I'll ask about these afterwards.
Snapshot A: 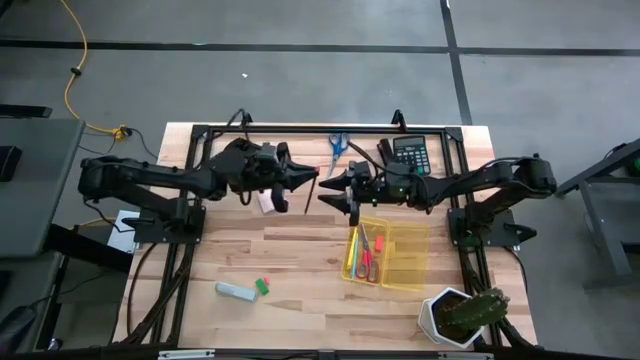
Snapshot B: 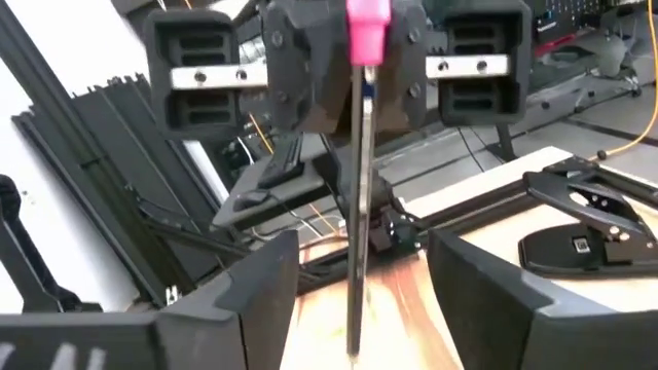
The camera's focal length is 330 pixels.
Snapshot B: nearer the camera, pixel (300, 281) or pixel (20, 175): pixel (300, 281)
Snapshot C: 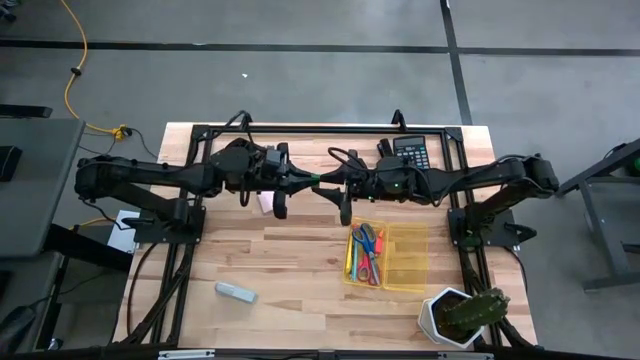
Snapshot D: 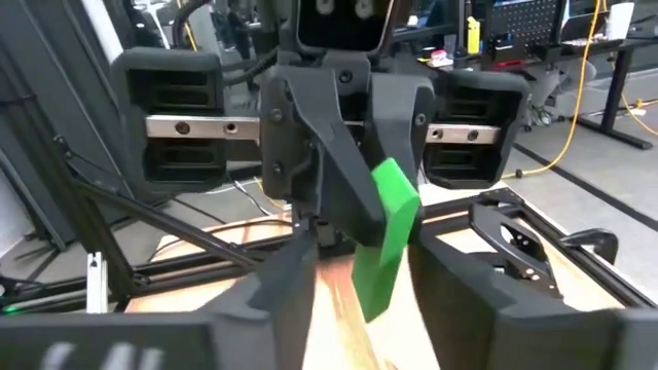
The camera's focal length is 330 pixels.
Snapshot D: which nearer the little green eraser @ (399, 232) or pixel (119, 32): the little green eraser @ (399, 232)
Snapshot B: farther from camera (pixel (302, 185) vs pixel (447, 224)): pixel (302, 185)
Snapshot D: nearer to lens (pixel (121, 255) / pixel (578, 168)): pixel (121, 255)
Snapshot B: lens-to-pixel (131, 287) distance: 2.751 m
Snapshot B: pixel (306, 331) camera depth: 0.507 m
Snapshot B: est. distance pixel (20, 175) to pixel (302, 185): 2.505 m
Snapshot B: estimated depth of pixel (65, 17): 2.666 m
